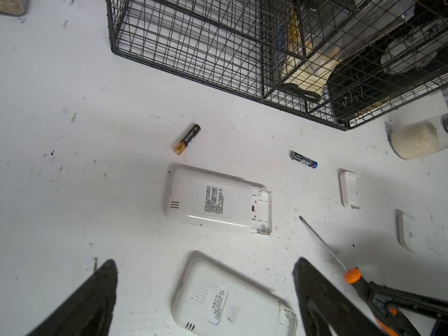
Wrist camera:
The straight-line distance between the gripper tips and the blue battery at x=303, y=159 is 25.2cm.
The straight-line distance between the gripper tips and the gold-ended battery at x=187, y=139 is 16.1cm.
